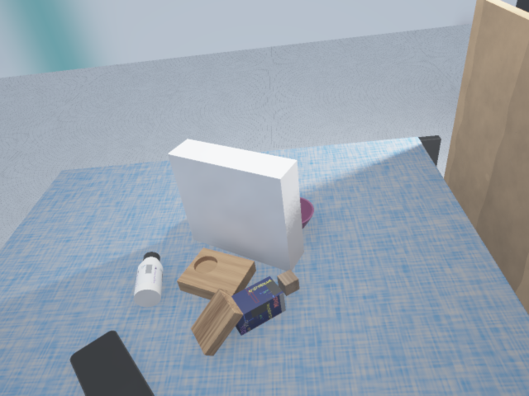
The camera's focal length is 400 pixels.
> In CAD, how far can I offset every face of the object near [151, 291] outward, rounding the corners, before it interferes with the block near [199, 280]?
About 2.7 cm
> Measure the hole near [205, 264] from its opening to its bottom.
About 1.1 cm
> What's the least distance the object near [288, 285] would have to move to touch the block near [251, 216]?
About 1.6 cm
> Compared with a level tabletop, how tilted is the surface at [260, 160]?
About 0 degrees
